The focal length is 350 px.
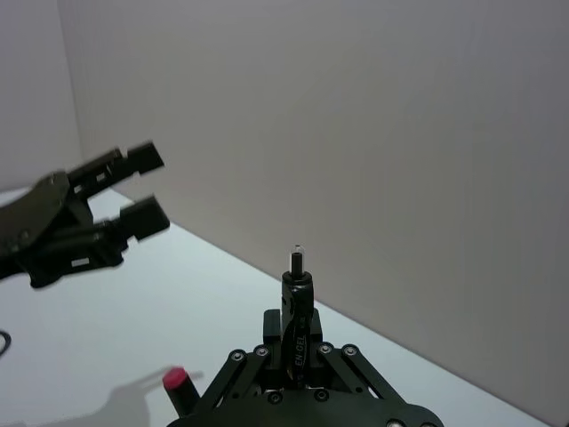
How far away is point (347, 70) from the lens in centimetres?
39.1

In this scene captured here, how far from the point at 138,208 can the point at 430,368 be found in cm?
41.2

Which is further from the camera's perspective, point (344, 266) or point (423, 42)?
point (344, 266)

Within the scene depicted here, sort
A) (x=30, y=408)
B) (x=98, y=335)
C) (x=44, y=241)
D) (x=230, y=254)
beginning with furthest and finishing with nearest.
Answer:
(x=230, y=254) > (x=98, y=335) > (x=30, y=408) > (x=44, y=241)

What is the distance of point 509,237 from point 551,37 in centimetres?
17.3

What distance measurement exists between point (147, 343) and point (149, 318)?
4.4 cm

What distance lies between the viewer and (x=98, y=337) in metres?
0.466

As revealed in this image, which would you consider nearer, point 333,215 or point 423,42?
point 423,42

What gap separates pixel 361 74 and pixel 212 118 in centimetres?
26.5

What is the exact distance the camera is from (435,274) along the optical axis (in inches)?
15.54

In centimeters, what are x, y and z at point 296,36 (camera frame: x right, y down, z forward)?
(1.8, -21.3, 41.8)

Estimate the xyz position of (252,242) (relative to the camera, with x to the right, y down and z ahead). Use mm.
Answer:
(-47, 47, 579)

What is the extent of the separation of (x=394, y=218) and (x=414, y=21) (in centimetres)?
20.3

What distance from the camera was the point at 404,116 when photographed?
0.365 m

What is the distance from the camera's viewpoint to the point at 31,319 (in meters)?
0.492

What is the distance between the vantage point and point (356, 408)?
0.311 feet

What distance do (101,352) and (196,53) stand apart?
447 millimetres

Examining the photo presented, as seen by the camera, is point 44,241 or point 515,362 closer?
point 44,241

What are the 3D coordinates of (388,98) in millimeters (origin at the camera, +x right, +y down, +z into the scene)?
(114, -122, 370)

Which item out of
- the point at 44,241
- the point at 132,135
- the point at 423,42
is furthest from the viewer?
the point at 132,135

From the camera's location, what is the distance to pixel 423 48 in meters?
0.334

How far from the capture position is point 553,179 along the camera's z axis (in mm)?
300

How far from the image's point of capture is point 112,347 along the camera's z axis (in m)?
0.455
